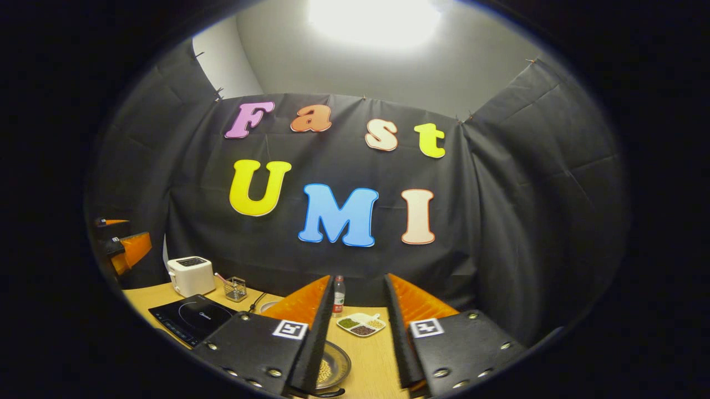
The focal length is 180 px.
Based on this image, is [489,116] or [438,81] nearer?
[489,116]

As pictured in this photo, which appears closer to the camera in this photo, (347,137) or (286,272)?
(286,272)

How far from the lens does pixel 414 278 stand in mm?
736

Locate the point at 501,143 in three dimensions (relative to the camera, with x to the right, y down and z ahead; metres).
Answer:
(0.836, -0.396, 0.710)

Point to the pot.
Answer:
(333, 367)

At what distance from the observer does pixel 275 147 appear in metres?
0.884

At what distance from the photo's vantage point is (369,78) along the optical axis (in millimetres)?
1863

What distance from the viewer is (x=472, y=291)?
0.664 meters

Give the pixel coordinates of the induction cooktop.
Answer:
(191, 318)

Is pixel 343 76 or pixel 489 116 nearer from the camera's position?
pixel 489 116

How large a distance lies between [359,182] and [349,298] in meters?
0.638

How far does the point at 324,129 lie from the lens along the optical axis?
94.8cm

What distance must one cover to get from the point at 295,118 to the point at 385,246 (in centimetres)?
98.9

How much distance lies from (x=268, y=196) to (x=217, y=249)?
1.465ft

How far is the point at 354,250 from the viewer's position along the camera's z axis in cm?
77.3

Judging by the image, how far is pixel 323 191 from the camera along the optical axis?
0.819 m

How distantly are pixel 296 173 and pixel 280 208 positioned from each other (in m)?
0.217

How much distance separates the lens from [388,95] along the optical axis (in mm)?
2072

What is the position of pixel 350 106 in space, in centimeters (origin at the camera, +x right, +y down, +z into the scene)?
(-3.5, -72.8, 100.6)
